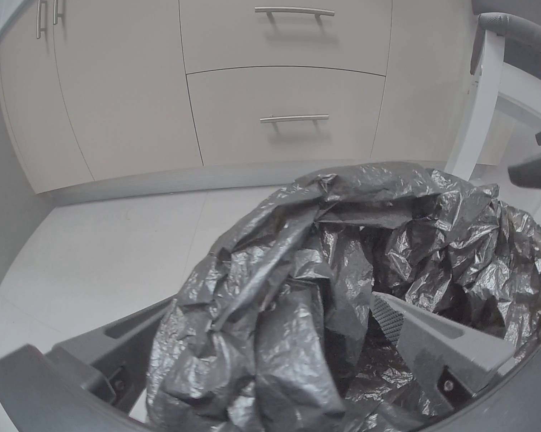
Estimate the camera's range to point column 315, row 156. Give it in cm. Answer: Close to 45.7 cm.
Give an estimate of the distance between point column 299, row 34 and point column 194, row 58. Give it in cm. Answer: It's about 22.0 cm.
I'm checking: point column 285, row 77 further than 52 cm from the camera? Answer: No
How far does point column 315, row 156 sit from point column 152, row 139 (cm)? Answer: It's about 41.6 cm.
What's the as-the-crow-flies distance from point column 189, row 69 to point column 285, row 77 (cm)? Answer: About 20.4 cm, straight-line.
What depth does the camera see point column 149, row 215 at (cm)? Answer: 49.0 cm from the camera.
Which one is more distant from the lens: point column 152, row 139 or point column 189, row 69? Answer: That's point column 152, row 139.
